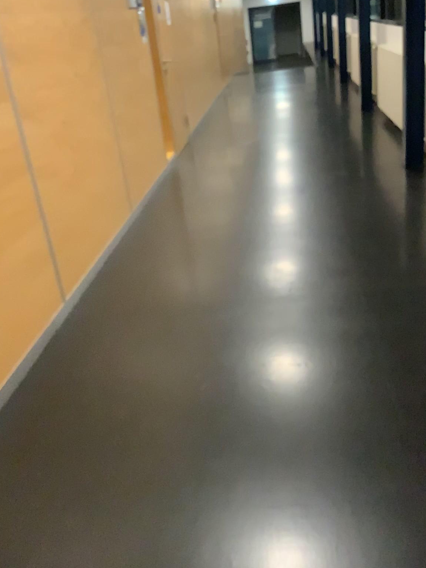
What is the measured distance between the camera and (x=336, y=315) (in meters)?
2.94

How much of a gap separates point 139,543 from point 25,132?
6.72ft

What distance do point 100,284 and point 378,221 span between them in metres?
1.92

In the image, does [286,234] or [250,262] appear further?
[286,234]

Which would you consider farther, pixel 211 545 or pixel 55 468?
pixel 55 468

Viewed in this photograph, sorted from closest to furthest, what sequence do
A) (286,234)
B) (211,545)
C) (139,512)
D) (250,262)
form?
1. (211,545)
2. (139,512)
3. (250,262)
4. (286,234)

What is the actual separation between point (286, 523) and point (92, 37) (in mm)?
3492

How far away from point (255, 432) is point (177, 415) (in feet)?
1.10

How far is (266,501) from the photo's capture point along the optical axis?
190 cm

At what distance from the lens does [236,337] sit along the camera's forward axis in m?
2.88

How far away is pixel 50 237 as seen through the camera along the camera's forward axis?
3231 millimetres

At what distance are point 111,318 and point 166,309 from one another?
0.99 ft

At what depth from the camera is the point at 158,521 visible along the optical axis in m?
1.89

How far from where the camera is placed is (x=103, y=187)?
418cm

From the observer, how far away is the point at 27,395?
265 cm

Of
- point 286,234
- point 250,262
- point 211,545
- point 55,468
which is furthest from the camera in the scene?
point 286,234

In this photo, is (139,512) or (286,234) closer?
(139,512)

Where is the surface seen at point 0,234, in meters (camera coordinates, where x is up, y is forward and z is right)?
(0.22, 2.67, -0.94)

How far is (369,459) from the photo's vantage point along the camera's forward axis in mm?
2012

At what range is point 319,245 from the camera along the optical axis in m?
3.79

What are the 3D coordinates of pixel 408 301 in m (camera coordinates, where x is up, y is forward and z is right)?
(-0.09, 2.98, 0.97)

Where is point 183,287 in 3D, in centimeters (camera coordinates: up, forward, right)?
(-2, 348, -17)

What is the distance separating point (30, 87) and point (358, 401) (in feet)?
7.32
